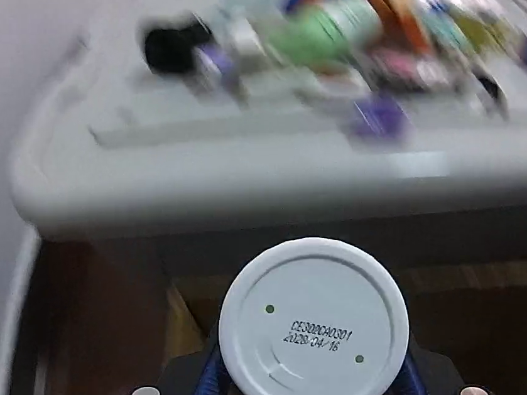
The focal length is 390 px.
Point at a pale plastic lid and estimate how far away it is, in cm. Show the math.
Location: (314, 328)
Opposite edges: (218, 330), (408, 330)
Size in the image = 408 − 218 = 190 px
True size ≈ 4.8 cm
Distance from the camera = focal length × true size ÷ size in the image = 390 × 4.8 ÷ 190 = 9.9 cm
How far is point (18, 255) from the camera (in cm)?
47.8
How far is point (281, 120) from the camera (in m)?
0.288
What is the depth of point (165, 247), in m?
0.306
